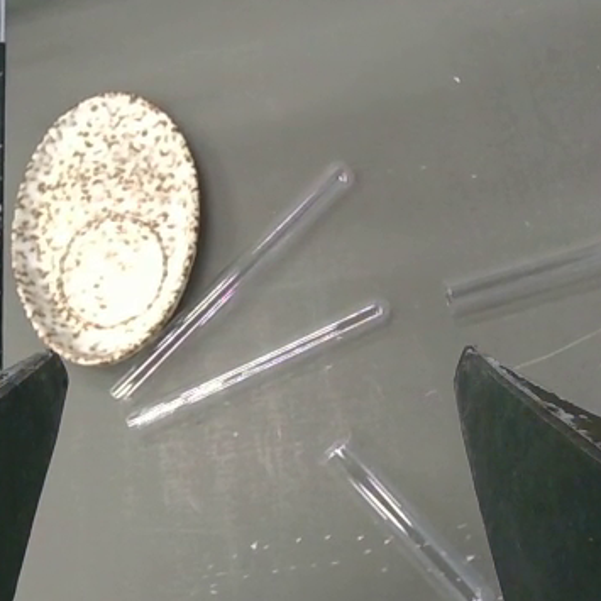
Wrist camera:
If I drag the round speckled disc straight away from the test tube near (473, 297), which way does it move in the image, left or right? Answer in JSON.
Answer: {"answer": "left"}
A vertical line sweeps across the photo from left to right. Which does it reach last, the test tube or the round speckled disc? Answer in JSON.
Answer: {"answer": "the test tube"}
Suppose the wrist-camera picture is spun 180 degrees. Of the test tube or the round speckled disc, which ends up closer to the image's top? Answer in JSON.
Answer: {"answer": "the test tube"}
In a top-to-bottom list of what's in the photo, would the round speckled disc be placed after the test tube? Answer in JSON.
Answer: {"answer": "no"}
